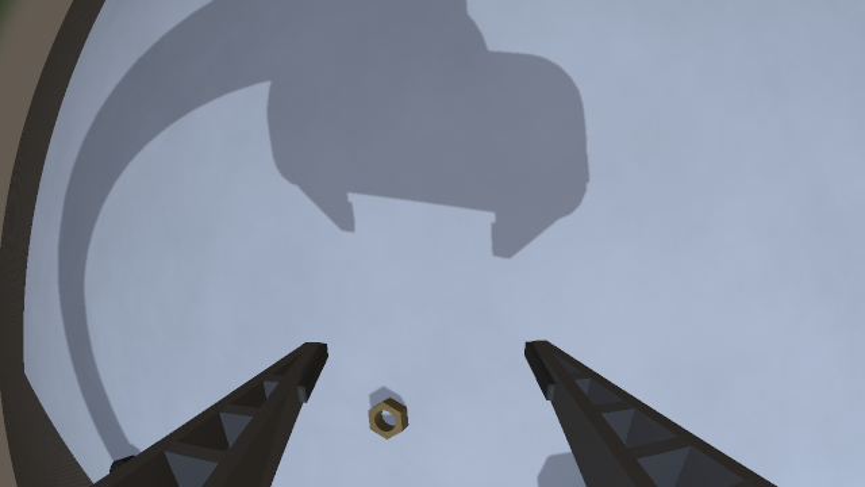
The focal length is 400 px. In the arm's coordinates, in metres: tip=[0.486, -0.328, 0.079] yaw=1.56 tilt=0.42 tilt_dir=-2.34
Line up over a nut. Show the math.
Nut: pixel (381, 424)
Spot straight below the gripper: (467, 326)
Error right in the picture ~ -0.039 m
Error up in the picture ~ -0.047 m
Picture right, in the arm's axes = (cos(yaw), sin(yaw)) = (cos(1.56), sin(1.56)) = (0.011, 1.000)
Picture up, in the arm's axes = (-sin(yaw), cos(yaw)) = (-1.000, 0.011)
Move = error right * picture right + error up * picture up = -0.039 * (0.011, 1.000) + (-0.047) * (-1.000, 0.011) = (0.047, -0.040) m
New position = tip + move = (0.486, -0.328) + (0.047, -0.040) = (0.533, -0.368) m
Length of the move = sqrt(0.047**2 + (-0.040)**2) = 0.062 m
Already lined up (within 0.02 m)? 0.062 >= 0.02, so no
